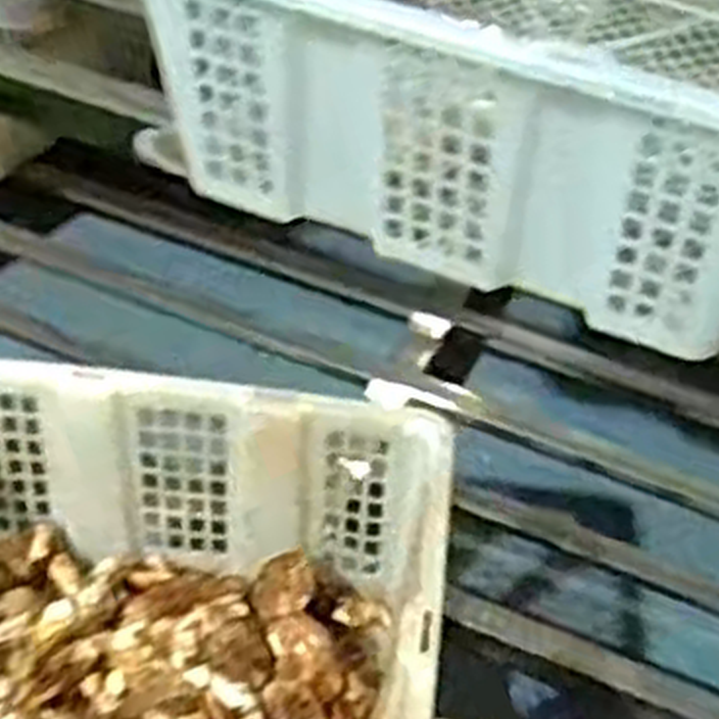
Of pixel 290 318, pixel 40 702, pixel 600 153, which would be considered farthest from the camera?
pixel 290 318

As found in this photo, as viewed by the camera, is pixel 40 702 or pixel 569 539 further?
pixel 569 539

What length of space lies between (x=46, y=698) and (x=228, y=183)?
1.131ft

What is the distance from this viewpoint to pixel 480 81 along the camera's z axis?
52.4 cm

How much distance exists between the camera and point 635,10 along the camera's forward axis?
0.832m

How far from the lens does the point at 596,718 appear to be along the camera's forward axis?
0.971 meters

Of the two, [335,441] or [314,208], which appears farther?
[335,441]

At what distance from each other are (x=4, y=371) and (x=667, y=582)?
588mm

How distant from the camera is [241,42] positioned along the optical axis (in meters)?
0.581

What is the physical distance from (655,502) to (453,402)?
209mm

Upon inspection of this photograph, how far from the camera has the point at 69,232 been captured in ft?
4.309

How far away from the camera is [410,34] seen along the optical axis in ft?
1.723

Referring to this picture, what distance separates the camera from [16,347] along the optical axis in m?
1.230

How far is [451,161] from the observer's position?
1.878ft

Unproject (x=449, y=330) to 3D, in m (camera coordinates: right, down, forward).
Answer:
(0.089, -0.030, 1.209)

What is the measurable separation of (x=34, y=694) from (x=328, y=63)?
437 mm

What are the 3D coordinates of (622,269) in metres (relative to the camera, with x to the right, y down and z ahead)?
(0.124, -0.043, 0.573)

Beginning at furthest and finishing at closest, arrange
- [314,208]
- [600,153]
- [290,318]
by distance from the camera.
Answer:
[290,318] > [314,208] > [600,153]

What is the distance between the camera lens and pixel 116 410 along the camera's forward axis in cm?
79.2

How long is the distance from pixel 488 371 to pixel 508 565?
0.672 feet

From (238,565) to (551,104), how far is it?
1.512 ft

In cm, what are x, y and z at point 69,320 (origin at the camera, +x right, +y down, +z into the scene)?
(-29.3, -4.1, 126.1)

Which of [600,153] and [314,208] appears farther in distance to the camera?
[314,208]
